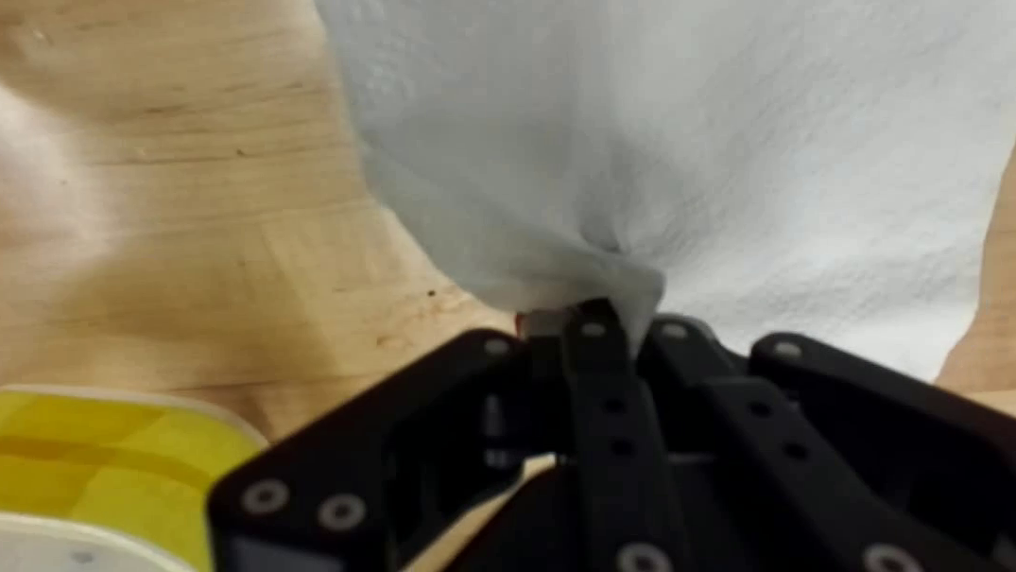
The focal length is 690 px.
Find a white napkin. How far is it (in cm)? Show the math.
Position in the image: (687, 83)
Endpoints: (357, 134), (1015, 134)
Apparent span = 1015 - 357 = 658 px
Real span: about 14.4 cm
Depth = focal length * real span / apparent span = 690 * 14.4 / 658 = 15.1 cm
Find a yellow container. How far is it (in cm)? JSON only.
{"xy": [78, 457], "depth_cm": 16.7}
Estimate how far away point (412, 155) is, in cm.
15.9
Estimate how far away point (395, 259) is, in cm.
17.6
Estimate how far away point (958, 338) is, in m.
0.169
